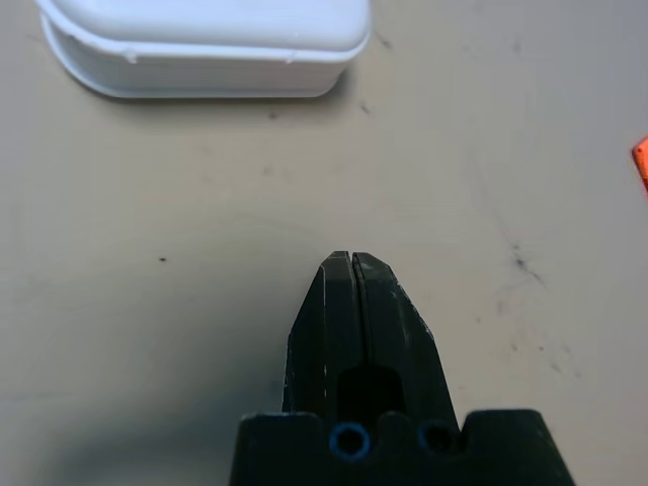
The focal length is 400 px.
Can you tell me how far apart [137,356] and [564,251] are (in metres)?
0.196

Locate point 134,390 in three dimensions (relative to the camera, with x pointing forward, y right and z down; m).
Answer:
(0.108, -0.050, 0.040)

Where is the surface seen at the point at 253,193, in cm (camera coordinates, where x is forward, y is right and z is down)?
(13.2, -2.1, -1.6)

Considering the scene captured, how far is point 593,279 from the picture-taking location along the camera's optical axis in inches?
8.06

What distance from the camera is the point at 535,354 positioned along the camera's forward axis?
17.9 centimetres

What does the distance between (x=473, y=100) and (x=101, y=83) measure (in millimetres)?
153

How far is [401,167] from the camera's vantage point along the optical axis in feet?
0.527

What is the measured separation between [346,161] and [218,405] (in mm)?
94

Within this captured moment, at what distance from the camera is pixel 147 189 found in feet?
0.385

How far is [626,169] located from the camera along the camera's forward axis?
233 mm

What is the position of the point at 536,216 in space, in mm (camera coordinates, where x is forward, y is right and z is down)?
(192, 106, -13)

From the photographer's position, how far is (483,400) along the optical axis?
0.534 ft

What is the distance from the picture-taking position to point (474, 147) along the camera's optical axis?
180 mm

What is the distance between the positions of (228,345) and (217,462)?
0.033 meters

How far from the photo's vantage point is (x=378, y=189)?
0.506ft

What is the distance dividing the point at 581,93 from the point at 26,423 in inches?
11.19

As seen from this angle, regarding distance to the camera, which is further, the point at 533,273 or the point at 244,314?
the point at 533,273

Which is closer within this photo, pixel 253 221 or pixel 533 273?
pixel 253 221

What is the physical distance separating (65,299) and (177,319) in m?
0.029

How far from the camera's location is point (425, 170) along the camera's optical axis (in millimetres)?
166
